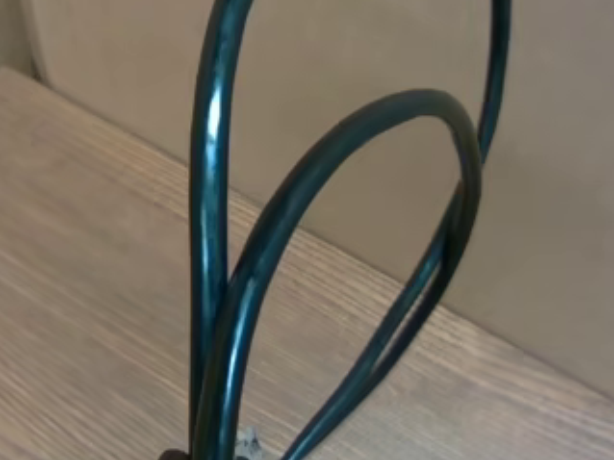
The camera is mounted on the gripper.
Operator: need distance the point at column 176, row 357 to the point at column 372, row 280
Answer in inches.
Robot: Around 6.5 in
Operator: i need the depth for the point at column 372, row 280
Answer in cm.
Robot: Around 50.2 cm
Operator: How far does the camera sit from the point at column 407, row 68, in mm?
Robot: Around 375 mm
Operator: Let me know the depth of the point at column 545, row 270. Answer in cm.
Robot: Around 42.2 cm
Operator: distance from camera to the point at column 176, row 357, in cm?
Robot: Around 43.6 cm
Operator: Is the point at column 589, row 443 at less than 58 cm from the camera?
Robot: Yes
